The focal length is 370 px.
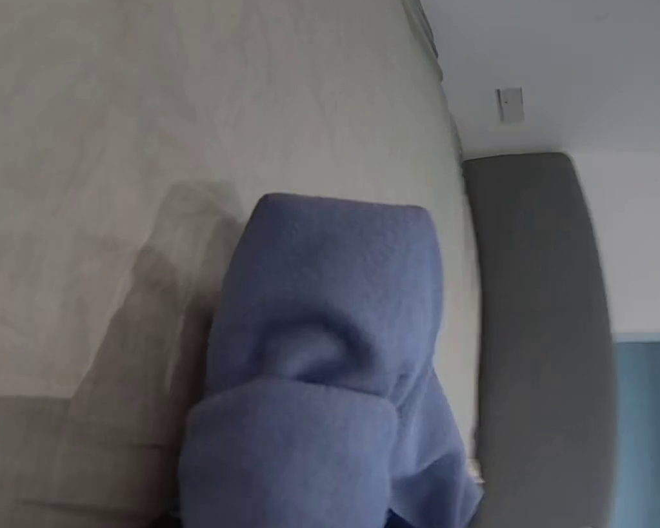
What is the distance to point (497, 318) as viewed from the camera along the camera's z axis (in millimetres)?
1190

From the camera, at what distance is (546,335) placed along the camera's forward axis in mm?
1097

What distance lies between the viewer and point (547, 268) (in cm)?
120.4

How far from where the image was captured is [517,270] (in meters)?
1.24

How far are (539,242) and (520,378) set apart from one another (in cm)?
51.8

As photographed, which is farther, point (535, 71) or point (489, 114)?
point (489, 114)

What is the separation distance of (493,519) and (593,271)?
0.91 metres

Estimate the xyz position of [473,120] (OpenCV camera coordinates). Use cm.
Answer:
(59.9, -61.4, 141.7)

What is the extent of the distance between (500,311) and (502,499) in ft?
2.04

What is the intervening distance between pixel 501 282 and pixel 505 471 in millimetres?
647

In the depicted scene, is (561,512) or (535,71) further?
(535,71)

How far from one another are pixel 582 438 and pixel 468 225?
2.608 ft

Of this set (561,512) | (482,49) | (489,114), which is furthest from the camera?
(489,114)

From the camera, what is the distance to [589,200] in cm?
131.2

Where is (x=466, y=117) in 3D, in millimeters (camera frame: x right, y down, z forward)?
(567, -621, 1414)

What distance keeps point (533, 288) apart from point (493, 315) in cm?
18.1

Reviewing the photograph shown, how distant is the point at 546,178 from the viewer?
4.499 feet

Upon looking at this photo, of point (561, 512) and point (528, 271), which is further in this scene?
point (528, 271)

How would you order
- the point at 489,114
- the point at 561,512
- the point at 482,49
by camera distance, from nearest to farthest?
the point at 561,512 → the point at 482,49 → the point at 489,114

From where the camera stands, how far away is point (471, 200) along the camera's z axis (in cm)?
145.5

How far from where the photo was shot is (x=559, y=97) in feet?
3.97

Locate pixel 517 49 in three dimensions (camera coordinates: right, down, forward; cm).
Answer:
(67.6, -78.8, 109.2)

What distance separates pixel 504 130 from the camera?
4.681 feet
